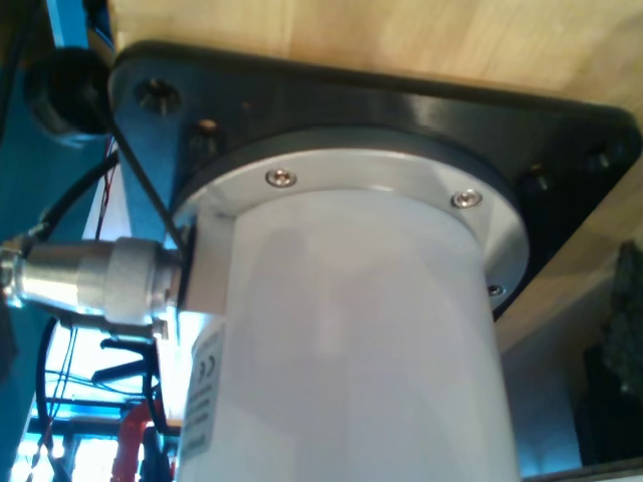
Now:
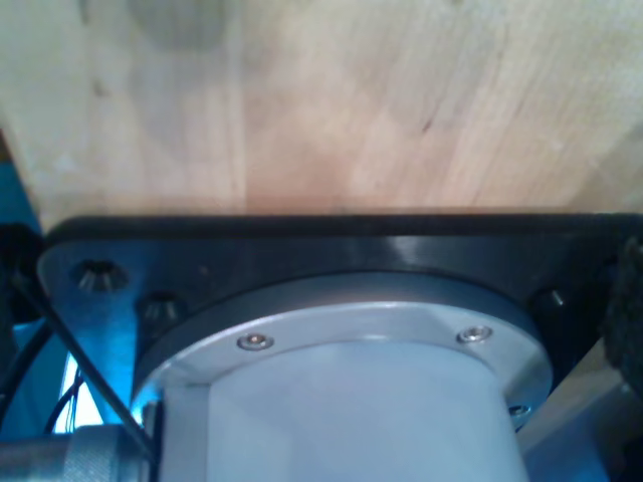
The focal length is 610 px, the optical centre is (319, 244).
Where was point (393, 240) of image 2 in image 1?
[409, 98]
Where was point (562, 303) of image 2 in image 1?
[546, 188]
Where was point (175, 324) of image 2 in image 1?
[213, 159]
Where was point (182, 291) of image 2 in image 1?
[224, 125]
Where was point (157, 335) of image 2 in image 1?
[196, 166]
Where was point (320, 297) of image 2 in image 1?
[341, 143]
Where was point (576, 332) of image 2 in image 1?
[554, 222]
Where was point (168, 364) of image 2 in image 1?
[205, 189]
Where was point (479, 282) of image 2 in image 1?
[477, 155]
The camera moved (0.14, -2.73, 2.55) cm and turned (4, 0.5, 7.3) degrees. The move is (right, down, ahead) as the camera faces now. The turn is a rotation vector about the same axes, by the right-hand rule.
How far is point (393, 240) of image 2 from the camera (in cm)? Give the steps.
In image 1: (409, 98)
Lens distortion: small
Corrected for the turn = (409, 98) rotated by (-4, -0.5, -7.3) degrees = (386, 133)
Shift in y = 133 - 240 = -107 px
Pixels from centre = 133 - 244 = -111 px
Depth = (focal length * move down - pixels from centre * move ahead) / shift = (610 * (-2.73) - (-111) * 2.55) / (-107) = (-1665.3 - (-283.05)) / (-107) = -1382.25 / (-107) = 12.9 cm
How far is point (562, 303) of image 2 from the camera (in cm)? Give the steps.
In image 1: (546, 188)
Lens distortion: small
Corrected for the turn = (546, 188) rotated by (-4, -0.5, -7.3) degrees = (533, 203)
Shift in y = 203 - 303 = -100 px
Pixels from centre = 203 - 244 = -41 px
Depth = (focal length * move down - pixels from centre * move ahead) / shift = (610 * (-2.73) - (-41) * 2.55) / (-100) = (-1665.3 - (-104.55)) / (-100) = -1560.75 / (-100) = 15.6 cm
